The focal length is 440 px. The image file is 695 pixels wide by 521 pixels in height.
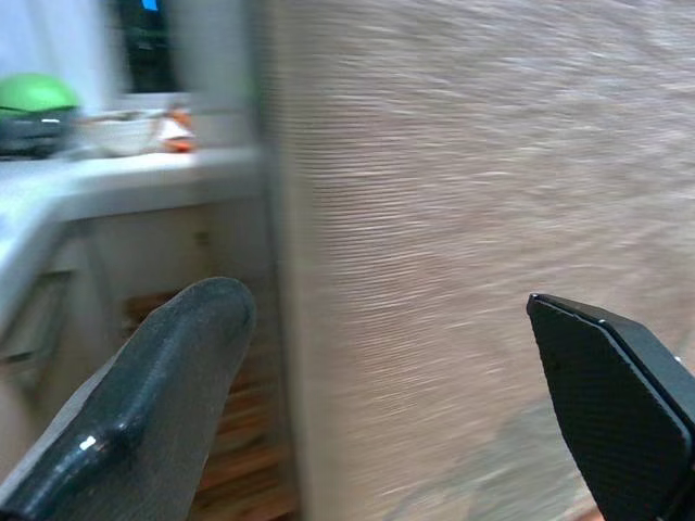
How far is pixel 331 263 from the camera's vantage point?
0.581 feet

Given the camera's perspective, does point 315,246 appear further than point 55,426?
Yes

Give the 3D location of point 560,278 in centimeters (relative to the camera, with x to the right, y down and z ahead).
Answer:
(11.2, 0.9, 23.5)

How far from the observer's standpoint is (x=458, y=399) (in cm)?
24.0

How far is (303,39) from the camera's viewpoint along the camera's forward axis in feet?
0.471

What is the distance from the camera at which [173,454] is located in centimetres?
6.5

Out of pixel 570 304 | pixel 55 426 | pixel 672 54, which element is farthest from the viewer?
pixel 672 54

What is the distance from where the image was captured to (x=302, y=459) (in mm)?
222

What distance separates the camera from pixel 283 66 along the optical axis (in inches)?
5.77

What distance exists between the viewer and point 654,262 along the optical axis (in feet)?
0.875

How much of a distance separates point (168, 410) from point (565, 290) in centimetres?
22.8

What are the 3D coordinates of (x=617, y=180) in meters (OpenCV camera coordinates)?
(0.136, -0.042, 0.225)

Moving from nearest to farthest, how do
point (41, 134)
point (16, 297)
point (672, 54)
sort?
point (672, 54) < point (16, 297) < point (41, 134)

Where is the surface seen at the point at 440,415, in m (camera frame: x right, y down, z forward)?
(0.048, 0.084, 0.239)

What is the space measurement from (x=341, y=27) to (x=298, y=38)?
1.5 centimetres

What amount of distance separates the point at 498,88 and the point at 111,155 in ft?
2.587

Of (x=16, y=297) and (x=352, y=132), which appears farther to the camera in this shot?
(x=16, y=297)

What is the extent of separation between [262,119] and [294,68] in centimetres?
2.3

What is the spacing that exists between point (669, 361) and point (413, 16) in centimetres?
13.4

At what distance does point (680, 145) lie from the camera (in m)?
0.236

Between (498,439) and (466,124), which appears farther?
(498,439)

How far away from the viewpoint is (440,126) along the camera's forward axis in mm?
171

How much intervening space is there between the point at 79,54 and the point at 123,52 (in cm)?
7.6
